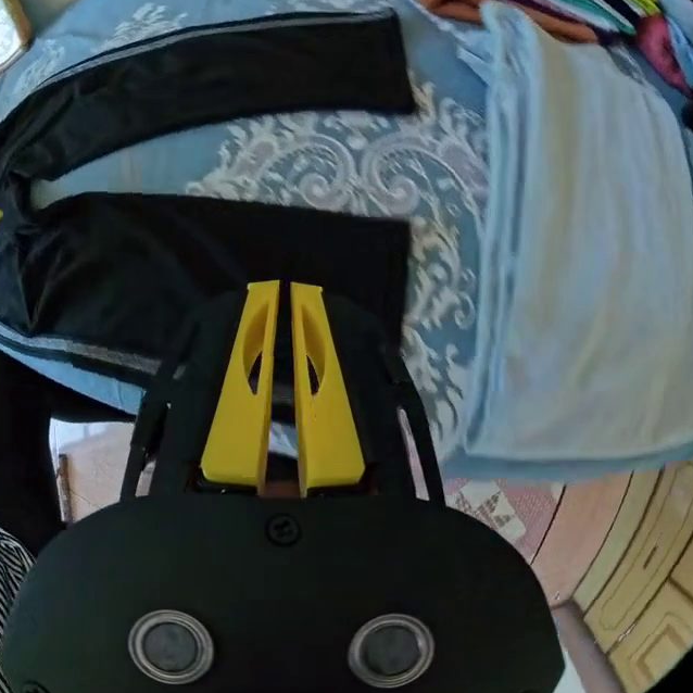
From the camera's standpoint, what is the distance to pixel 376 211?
9.53 inches

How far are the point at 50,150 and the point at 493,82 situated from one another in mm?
584

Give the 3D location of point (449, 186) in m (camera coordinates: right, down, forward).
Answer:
(0.095, -0.135, 0.239)

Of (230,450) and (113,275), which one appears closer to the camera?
(230,450)

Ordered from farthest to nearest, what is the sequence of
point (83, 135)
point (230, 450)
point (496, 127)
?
point (83, 135) > point (496, 127) > point (230, 450)

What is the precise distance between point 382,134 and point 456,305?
0.167m

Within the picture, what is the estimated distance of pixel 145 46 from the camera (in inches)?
9.14

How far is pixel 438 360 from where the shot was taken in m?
0.245

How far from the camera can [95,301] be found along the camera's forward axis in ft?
0.814

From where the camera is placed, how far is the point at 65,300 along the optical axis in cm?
24.8

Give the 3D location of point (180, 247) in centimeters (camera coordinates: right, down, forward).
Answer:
(-15.3, -9.0, 24.4)

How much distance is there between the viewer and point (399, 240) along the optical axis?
0.238 metres

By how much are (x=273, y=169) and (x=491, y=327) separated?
0.769 feet

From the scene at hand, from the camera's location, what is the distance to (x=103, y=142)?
244 millimetres

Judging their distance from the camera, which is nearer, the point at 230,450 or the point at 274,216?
the point at 230,450

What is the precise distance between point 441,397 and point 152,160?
14.86 inches

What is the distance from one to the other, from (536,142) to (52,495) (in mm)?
747

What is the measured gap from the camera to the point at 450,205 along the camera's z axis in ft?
0.786

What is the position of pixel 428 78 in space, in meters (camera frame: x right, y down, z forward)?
(0.099, -0.263, 0.231)

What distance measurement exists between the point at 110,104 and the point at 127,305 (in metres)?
0.297

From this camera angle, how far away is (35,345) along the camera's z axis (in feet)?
0.840

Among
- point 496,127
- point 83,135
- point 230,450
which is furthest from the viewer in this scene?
point 83,135
